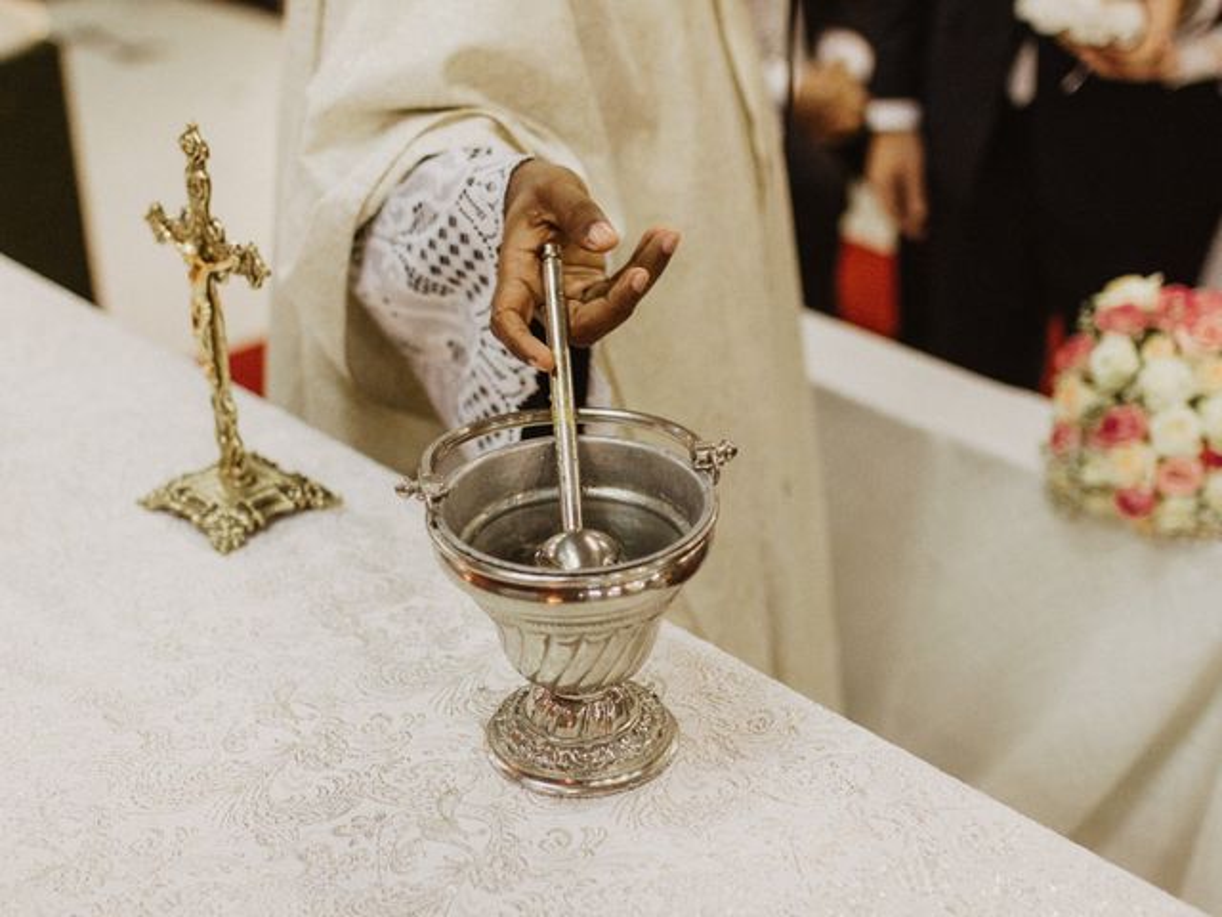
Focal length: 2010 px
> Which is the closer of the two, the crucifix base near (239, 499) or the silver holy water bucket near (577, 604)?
The silver holy water bucket sits closer.
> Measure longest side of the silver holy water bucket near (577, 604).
close to 19 centimeters
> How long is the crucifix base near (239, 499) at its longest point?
It's 12 centimeters long.
